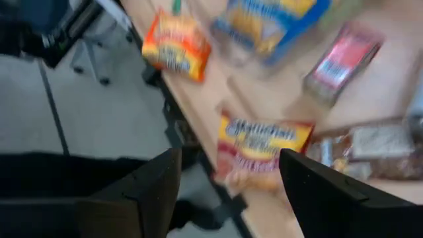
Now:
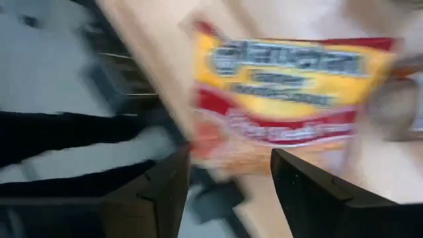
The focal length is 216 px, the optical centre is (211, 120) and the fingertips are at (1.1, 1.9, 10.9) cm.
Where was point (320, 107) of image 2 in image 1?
[276, 153]
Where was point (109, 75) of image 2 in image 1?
[178, 132]
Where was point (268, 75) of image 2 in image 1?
[253, 137]
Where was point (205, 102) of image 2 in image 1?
[223, 149]
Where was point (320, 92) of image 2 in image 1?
[277, 146]
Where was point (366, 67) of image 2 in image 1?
[298, 135]
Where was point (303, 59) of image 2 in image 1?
[269, 130]
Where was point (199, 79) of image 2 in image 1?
[221, 137]
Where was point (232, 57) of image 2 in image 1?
[237, 128]
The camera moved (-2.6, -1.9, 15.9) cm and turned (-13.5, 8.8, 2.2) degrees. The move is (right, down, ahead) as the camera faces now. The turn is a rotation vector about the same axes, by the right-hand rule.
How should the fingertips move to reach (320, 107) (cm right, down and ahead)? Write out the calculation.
Same point in image 1: (276, 153)
Lens distortion: small
Without the rotation = (276, 153) rotated by (13.5, -8.8, -2.2) degrees = (241, 100)
Disparity in x = 241 - 320 = -79 px
Pixels from centre = 241 - 211 = 30 px
Depth = (focal length * move right - pixels from centre * move ahead) / disparity = (216 * (-2.6) - 30 * 15.9) / (-79) = (-561.6 - 477) / (-79) = -1038.6 / (-79) = 13.1 cm
Right of the camera = (x - centre x) * depth / focal length = (320 - 211) * 13.1 / 216 = 6.6 cm
Down from the camera = (y - centre y) * depth / focal length = (107 - 120) * 13.1 / 216 = -0.8 cm
From the fingertips = (right, down, depth) - fingertips = (6.6, -0.8, 13.1) - (1.1, 1.9, 10.9) = (5.5, -2.7, 2.2) cm
Between the fingers? no
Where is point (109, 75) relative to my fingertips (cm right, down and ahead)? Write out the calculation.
Same point in image 1: (178, 132)
Lens distortion: small
Without the rotation = (178, 132) rotated by (13.5, -8.8, -2.2) degrees = (142, 82)
Disparity in x = 142 - 109 = 33 px
Pixels from centre = 142 - 211 = -69 px
Depth = (focal length * move right - pixels from centre * move ahead) / disparity = (216 * (-2.6) - (-69) * 15.9) / 33 = (-561.6 - (-1097.1)) / 33 = 535.5 / 33 = 16.2 cm
Right of the camera = (x - centre x) * depth / focal length = (109 - 211) * 16.2 / 216 = -7.6 cm
Down from the camera = (y - centre y) * depth / focal length = (75 - 120) * 16.2 / 216 = -3.4 cm
From the fingertips = (right, down, depth) - fingertips = (-7.6, -3.4, 16.2) - (1.1, 1.9, 10.9) = (-8.7, -5.3, 5.3) cm
Between the fingers? no
